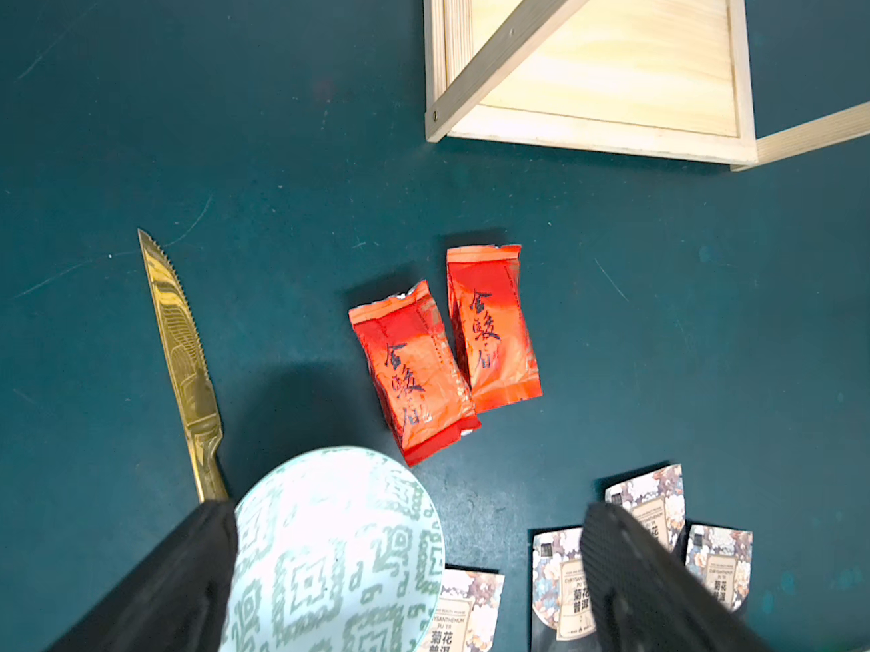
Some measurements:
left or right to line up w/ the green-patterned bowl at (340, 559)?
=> left
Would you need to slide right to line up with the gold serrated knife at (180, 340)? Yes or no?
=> No
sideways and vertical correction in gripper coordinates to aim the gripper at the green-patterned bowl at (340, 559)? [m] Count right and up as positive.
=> (-0.042, -0.173)
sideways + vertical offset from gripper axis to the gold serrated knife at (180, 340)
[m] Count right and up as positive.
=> (-0.131, -0.058)
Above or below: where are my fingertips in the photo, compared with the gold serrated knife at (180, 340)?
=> Below
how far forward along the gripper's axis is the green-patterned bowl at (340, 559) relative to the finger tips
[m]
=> 0.103
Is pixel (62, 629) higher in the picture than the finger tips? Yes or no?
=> No
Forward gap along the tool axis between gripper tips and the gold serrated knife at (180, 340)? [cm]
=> 15.0
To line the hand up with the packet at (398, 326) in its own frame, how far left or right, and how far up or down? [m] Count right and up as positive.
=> (-0.008, -0.063)
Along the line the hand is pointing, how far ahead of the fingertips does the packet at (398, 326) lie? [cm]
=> 17.2
